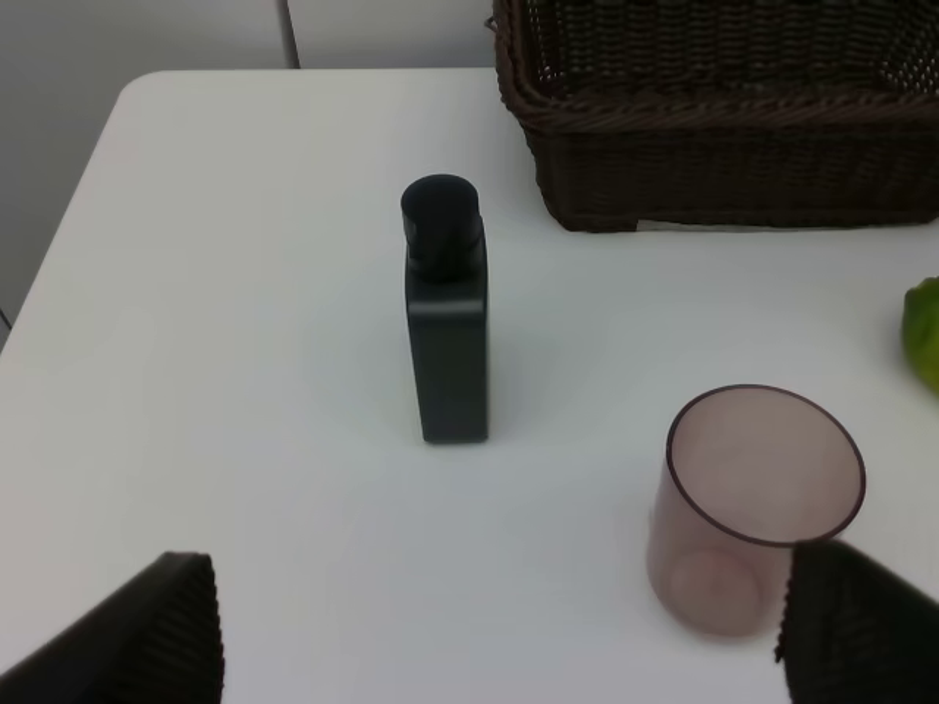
The mauve cup is approximately 63 mm in width.
The dark brown basket is at a depth of 442 mm.
